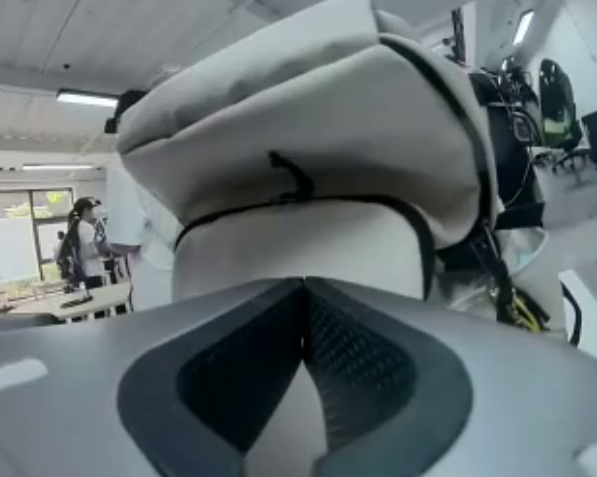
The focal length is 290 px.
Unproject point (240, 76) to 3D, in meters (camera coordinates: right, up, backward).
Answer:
(-0.036, 0.094, -0.152)

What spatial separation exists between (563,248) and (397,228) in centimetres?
273.9

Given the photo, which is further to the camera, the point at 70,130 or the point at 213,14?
the point at 70,130

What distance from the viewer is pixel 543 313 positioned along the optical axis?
175mm

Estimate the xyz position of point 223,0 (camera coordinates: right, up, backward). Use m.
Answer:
(-0.605, 1.729, -1.648)

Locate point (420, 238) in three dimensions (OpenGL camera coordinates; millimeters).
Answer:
(71, -2, -168)

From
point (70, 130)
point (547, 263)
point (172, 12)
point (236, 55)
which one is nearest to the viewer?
point (236, 55)

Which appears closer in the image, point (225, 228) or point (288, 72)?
point (288, 72)

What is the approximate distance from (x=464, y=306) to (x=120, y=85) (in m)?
3.75

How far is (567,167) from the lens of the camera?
11.905 ft

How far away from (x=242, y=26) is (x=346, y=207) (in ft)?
9.51

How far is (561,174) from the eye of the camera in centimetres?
357.1

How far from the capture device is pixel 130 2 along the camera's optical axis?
5.157 ft

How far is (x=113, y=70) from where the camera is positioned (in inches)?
94.01

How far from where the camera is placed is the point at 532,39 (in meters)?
2.88

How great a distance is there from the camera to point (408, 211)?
0.18 m

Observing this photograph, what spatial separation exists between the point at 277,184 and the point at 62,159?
5.33m

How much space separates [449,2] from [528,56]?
217.0cm

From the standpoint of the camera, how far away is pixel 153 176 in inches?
9.33

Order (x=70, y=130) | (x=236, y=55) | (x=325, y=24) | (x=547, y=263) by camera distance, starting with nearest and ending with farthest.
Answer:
(x=325, y=24) → (x=236, y=55) → (x=547, y=263) → (x=70, y=130)

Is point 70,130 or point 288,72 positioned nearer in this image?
point 288,72

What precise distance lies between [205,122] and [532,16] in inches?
189.42

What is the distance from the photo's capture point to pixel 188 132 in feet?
0.58
